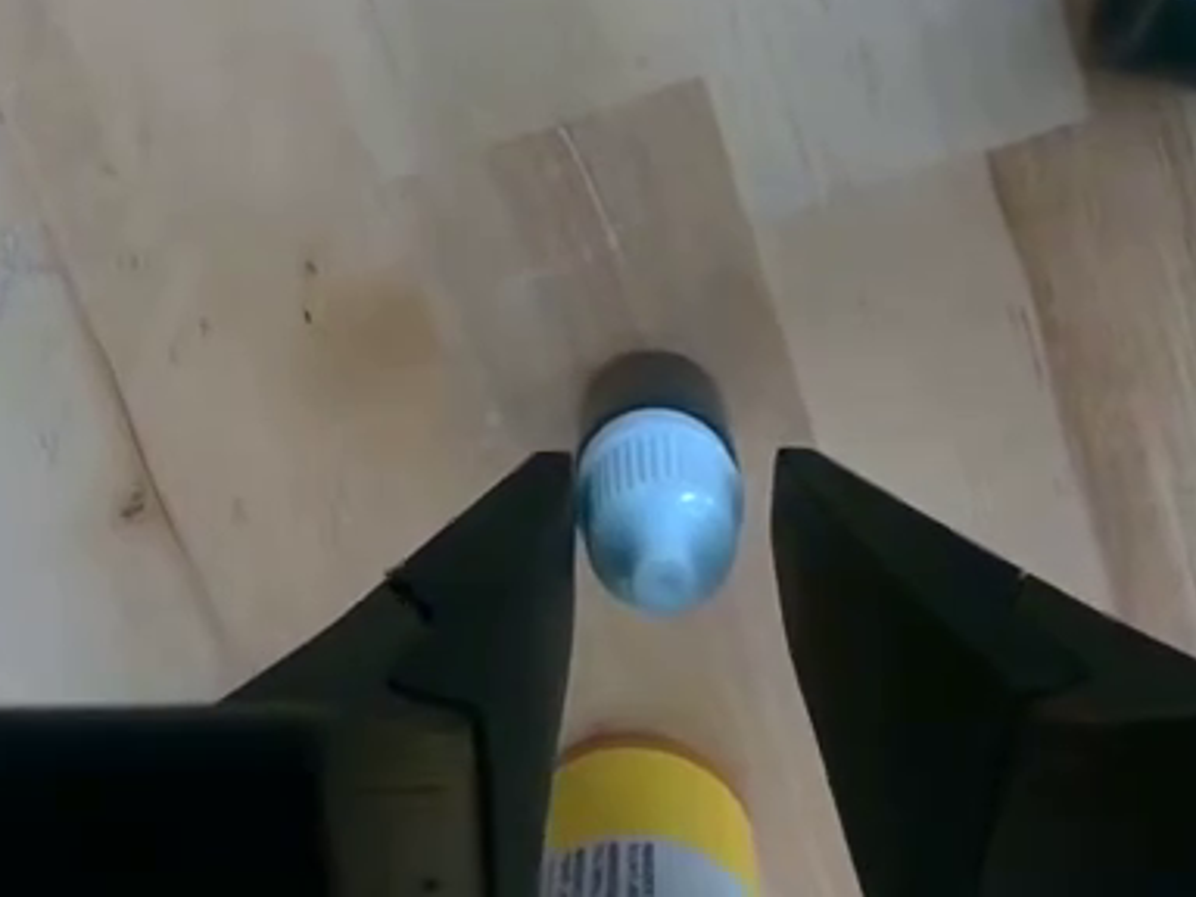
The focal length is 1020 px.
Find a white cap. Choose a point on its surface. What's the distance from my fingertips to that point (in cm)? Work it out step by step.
Where the fingertips would meet: pixel (699, 506), depth ≈ 10.9 cm
White cap: pixel (655, 465), depth ≈ 9.9 cm
Ahead = object depth − fingertip depth = 9.9 − 10.9 = -1.0 cm
Right of the fingertips ≈ -0.5 cm
Down from the fingertips ≈ -0.6 cm
Straight-line distance = √(ahead² + right² + down²) = √((-1.0)² + (-0.5)² + (-0.6)²) = 1.3 cm
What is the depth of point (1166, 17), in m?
0.106
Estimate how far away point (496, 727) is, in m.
0.066
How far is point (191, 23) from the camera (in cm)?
12.6
